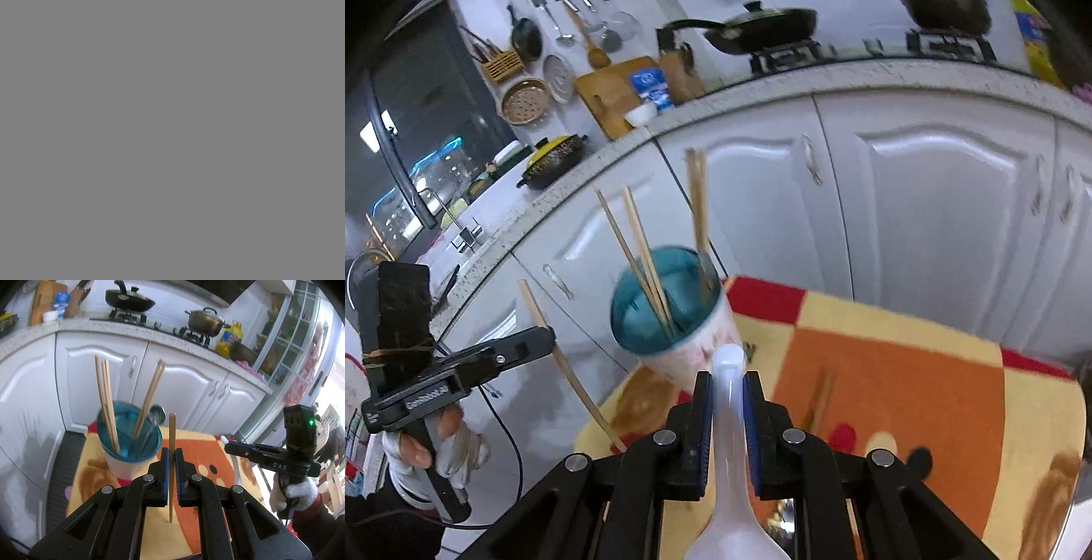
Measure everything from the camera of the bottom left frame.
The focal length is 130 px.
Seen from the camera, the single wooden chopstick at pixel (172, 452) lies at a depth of 115 millimeters.
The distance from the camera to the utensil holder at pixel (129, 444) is 275 millimeters.
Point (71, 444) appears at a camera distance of 714 millimeters.
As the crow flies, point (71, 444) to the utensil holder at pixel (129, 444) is 739 millimeters.
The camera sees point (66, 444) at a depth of 692 millimeters.
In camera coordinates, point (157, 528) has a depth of 211 millimeters.
